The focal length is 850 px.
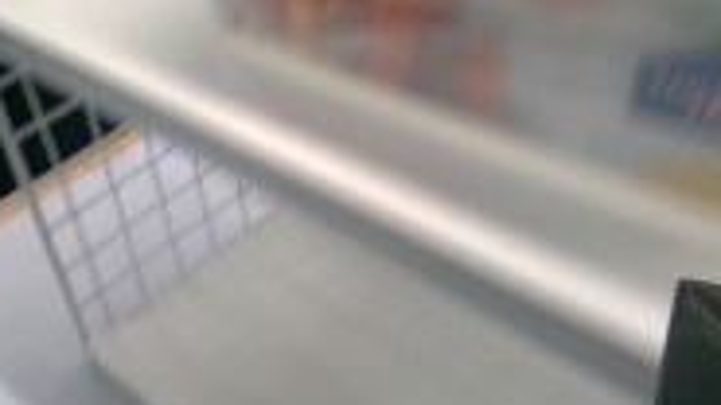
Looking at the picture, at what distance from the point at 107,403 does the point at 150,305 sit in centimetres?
5.9

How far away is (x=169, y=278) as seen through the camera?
0.476 m

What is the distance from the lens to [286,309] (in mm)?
434

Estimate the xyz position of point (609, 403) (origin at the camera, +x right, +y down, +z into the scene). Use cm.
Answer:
(10.5, 8.6, 37.8)

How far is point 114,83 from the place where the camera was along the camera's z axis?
24.7 centimetres

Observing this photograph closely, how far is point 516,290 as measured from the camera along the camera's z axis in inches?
6.89

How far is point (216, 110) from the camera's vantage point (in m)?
0.226

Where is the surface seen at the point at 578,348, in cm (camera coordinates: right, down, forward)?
(4.2, 2.9, 17.3)

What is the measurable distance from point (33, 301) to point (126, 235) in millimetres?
70

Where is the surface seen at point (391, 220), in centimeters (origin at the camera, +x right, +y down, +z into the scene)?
(0.6, 0.4, 19.1)

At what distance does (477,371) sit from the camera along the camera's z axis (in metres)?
0.396

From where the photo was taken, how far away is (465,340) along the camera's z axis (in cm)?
41.1

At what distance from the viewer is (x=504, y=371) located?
395 millimetres

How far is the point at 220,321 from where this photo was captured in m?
0.429
